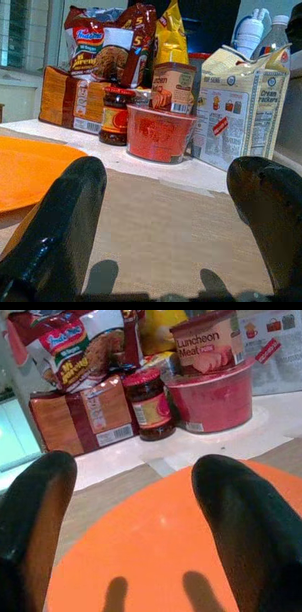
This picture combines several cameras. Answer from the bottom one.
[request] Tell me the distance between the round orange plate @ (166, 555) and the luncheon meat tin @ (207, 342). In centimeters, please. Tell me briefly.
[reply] Just about 29.5 cm.
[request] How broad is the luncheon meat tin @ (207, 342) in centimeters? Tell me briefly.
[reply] Roughly 9.2 cm.
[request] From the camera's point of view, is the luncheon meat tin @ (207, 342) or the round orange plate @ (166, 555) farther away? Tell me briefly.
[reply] My answer is the luncheon meat tin.
